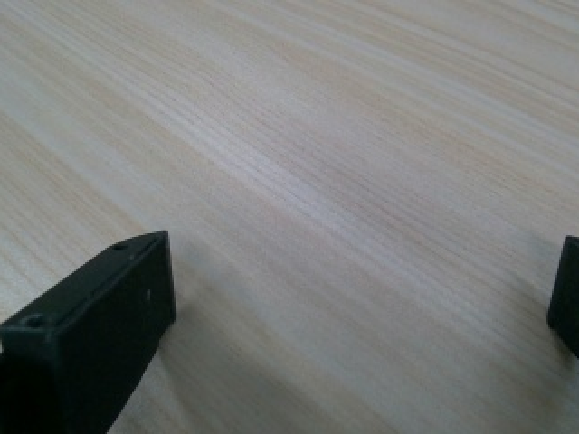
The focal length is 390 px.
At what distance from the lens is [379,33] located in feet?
0.46

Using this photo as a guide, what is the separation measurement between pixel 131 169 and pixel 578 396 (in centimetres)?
13.0

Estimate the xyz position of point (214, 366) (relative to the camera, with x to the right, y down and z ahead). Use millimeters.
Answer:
(-17, 35, 93)

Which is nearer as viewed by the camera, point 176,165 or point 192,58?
point 176,165

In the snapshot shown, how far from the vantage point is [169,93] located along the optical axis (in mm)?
133

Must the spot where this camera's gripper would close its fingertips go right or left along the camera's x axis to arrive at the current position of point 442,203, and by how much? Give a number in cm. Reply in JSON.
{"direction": "right", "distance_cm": 2.5}

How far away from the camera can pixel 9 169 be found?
0.12 meters

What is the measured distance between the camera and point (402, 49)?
13.6 cm

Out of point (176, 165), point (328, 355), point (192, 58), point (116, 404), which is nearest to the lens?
point (116, 404)

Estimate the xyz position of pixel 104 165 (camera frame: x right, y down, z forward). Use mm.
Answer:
(-55, -15, 121)

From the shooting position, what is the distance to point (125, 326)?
6.6 cm

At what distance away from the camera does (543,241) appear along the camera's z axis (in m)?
0.10

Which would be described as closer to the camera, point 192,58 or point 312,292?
point 312,292

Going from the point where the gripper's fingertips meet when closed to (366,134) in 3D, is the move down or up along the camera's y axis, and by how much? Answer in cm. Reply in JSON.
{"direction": "up", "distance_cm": 3.2}

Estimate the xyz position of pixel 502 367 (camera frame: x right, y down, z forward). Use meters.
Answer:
(0.049, 0.035, 0.087)

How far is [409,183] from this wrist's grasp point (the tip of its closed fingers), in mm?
23

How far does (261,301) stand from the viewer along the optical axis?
0.324 feet

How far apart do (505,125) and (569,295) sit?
6.4 centimetres

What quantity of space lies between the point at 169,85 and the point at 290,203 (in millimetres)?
62

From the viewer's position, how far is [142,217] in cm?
11.2

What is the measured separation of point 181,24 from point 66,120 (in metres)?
0.05

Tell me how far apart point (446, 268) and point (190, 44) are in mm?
116

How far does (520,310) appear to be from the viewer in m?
0.09

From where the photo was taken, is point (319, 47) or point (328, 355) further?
point (319, 47)

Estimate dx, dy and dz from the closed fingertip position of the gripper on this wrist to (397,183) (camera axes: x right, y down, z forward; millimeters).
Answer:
(13, -16, 0)

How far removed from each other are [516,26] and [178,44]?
12.5 centimetres

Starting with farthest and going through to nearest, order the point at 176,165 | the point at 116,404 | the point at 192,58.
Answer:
the point at 192,58, the point at 176,165, the point at 116,404
